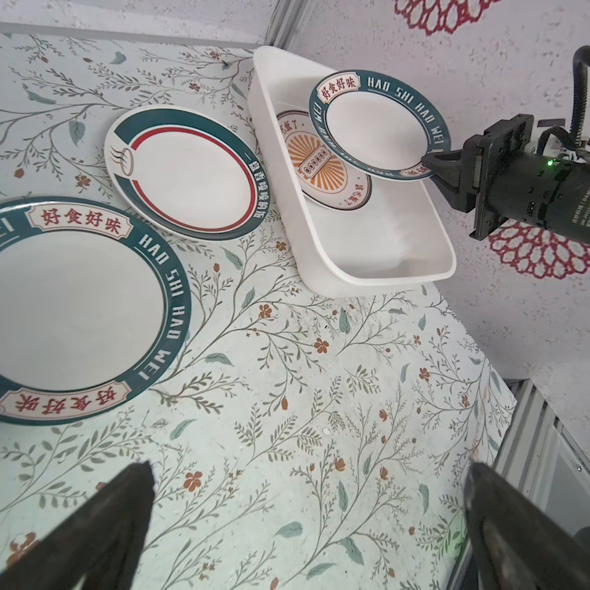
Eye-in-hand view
Compared with the fingertips, the smooth white plastic bin at (373, 261) sits off to the side by 0.089 m to the right.
The smooth white plastic bin at (373, 261) lies ahead of the gripper tips, along the gripper axis, by 0.384 m.
